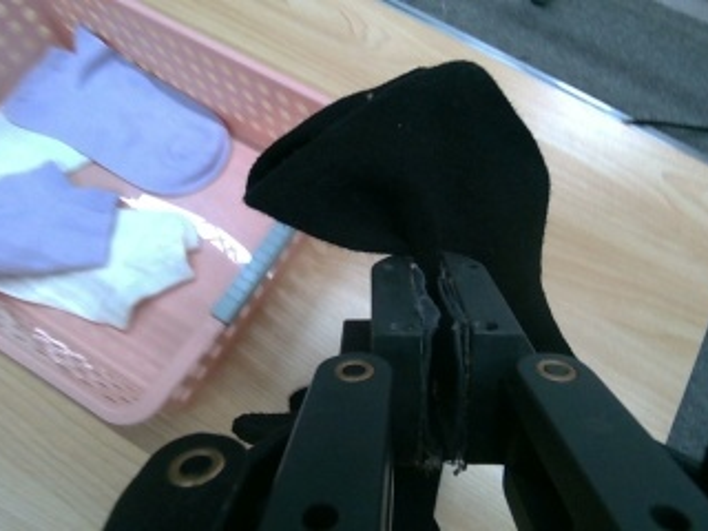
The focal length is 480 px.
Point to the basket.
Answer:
(80, 366)

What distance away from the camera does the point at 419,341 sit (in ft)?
0.26

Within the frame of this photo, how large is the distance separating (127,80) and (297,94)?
17.1 centimetres

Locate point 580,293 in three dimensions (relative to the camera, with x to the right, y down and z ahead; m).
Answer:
(0.163, 0.020, 0.335)

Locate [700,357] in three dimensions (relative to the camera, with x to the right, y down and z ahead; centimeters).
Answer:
(70.0, 18.6, 92.6)

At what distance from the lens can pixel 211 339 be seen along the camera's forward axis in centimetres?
24.4

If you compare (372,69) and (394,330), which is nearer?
(394,330)

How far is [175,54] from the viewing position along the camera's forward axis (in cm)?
33.9

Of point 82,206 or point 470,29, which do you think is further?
point 470,29

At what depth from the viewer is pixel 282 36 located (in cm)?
41.8

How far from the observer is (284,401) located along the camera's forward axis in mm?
313

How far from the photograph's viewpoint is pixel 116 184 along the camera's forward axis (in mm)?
365

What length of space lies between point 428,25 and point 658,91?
3.324 feet

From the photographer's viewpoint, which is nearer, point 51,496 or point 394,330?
point 394,330

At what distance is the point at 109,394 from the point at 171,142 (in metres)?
0.18

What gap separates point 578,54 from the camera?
1.18m

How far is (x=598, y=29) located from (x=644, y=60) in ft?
0.47

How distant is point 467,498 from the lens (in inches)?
11.48
